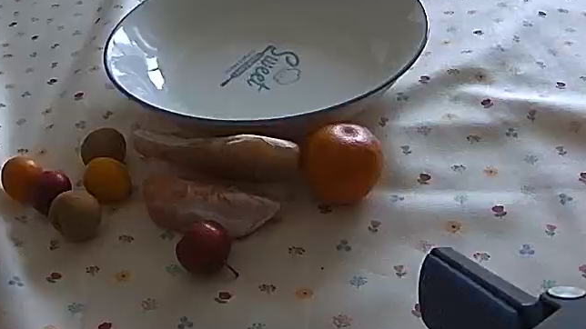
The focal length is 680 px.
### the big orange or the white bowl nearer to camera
big orange

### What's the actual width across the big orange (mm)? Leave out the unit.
42

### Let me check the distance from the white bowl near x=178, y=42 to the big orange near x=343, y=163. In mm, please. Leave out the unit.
194

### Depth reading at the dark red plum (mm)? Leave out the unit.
369

